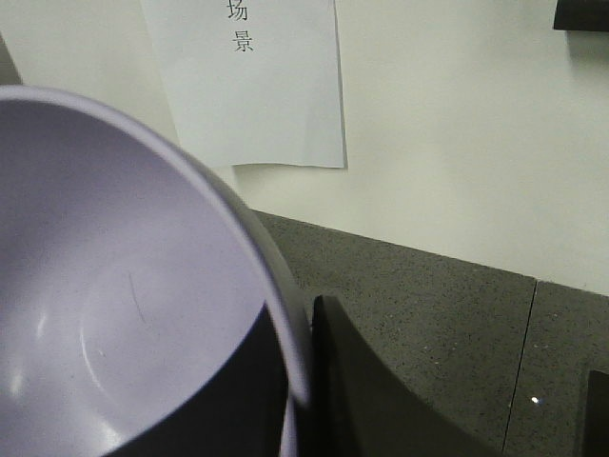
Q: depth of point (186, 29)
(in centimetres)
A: 51.1 cm
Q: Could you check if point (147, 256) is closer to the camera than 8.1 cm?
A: nope
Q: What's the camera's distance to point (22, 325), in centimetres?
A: 14.8 cm
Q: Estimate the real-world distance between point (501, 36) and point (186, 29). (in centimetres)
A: 31.5 cm
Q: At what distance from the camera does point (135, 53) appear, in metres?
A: 0.633 m
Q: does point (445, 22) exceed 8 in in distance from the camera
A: yep
